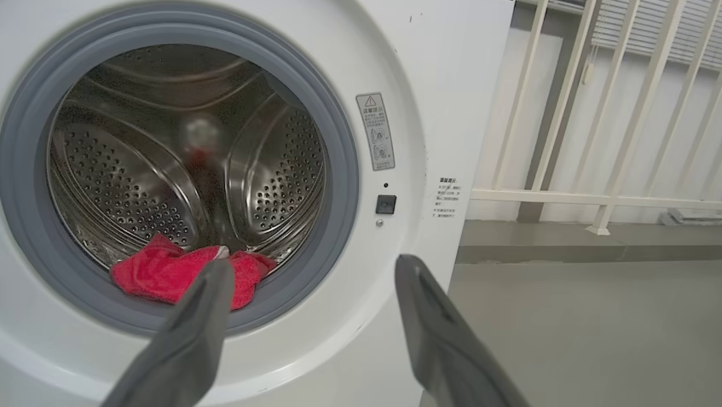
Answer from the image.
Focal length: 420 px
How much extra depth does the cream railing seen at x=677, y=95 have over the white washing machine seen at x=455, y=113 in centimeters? 141.5 centimetres
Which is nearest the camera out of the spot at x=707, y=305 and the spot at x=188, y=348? the spot at x=188, y=348
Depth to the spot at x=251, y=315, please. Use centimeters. 45.6 centimetres
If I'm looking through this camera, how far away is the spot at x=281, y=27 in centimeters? 37.5 centimetres
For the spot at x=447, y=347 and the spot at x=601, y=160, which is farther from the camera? the spot at x=601, y=160
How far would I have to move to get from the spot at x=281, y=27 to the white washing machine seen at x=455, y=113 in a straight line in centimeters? 19.1 centimetres
